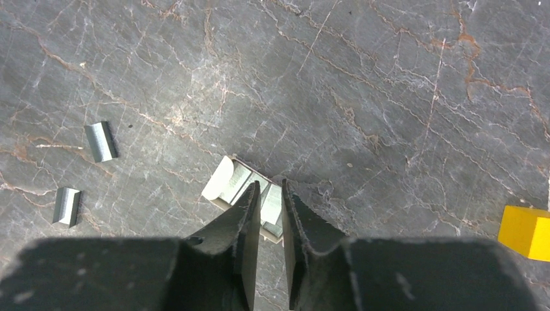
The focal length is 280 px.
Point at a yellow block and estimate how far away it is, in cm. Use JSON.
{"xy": [524, 233], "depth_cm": 16.6}
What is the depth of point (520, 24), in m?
0.17
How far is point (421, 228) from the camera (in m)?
0.19
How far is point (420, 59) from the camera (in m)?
0.17
